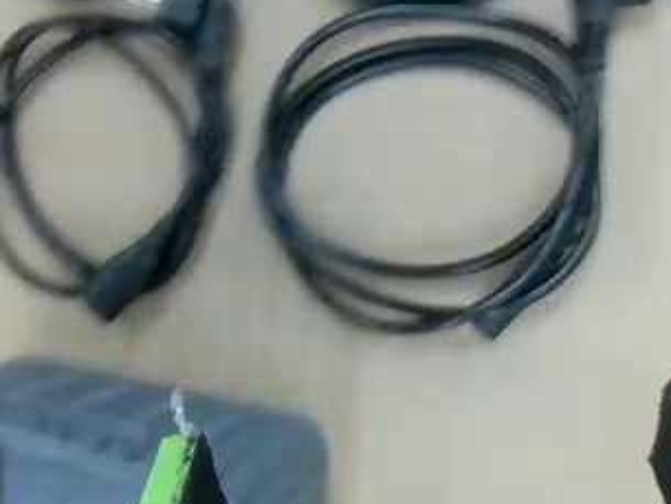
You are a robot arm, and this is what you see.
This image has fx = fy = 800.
How far back from the lens is point (291, 137)?
It's roughly 38.2 centimeters from the lens.
Distance of point (619, 381) from camera < 80 centimeters? (Y/N)
Y
How far is point (454, 159) from me, looking through this camera?
Around 36.4 centimeters.
Quick one: depth of point (1, 353)?
Depth: 44.8 centimeters.
How much distance separates the camera from point (117, 9)?
That's 40.7 centimeters.
Tell me the distance from the camera to point (335, 227).
38.3 centimeters or so.
Point (379, 69) closer than 53 centimeters to the lens? (Y/N)
Y
